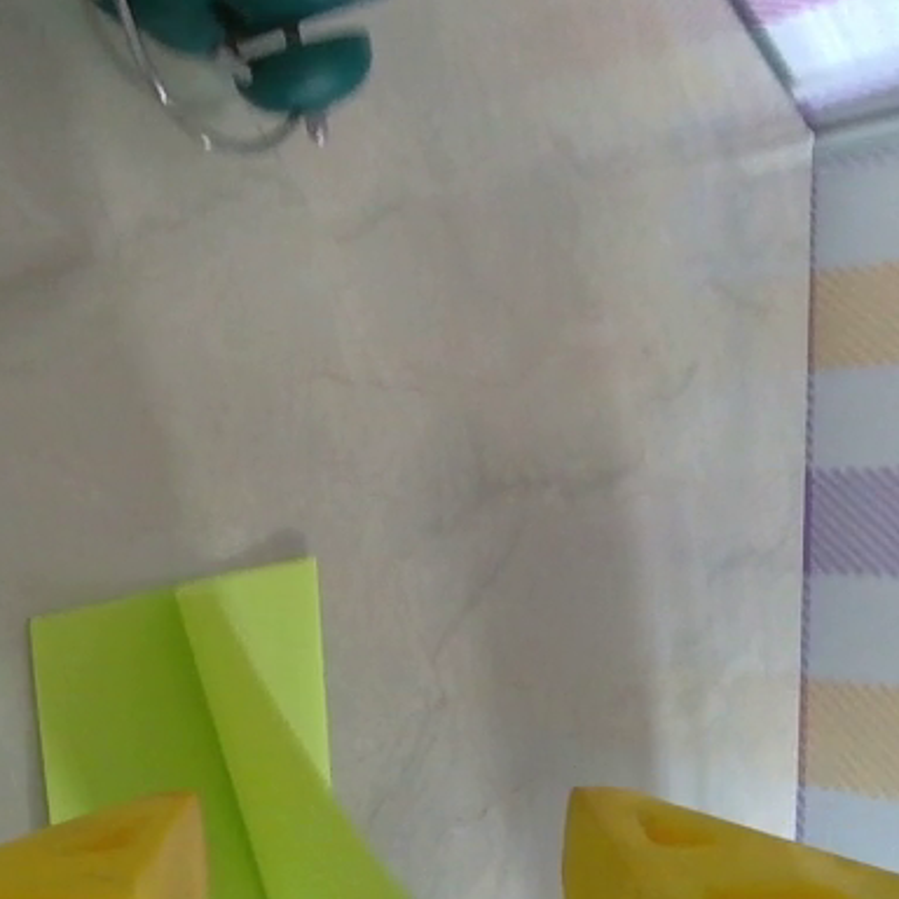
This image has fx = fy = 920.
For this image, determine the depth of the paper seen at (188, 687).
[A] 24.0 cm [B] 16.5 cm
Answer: [A]
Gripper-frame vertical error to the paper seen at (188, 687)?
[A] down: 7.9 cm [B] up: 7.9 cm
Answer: [A]
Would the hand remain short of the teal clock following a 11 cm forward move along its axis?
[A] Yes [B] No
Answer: [A]
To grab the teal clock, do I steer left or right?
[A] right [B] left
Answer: [B]
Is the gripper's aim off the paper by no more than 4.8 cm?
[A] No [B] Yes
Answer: [A]
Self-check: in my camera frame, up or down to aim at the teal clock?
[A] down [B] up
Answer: [B]
